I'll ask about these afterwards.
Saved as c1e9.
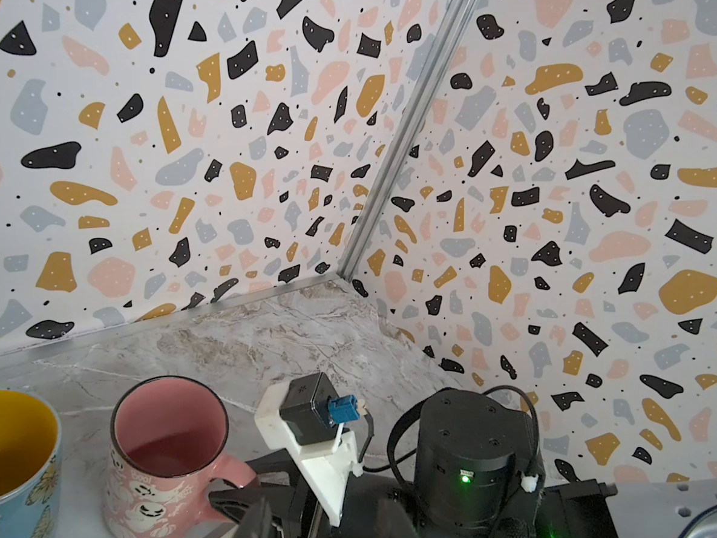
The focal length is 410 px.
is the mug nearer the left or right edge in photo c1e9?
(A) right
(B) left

B

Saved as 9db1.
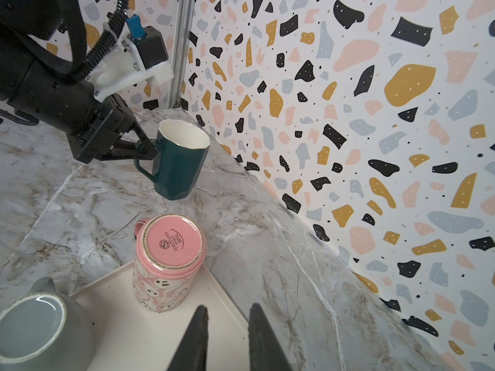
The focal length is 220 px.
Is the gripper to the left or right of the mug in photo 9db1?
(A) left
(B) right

B

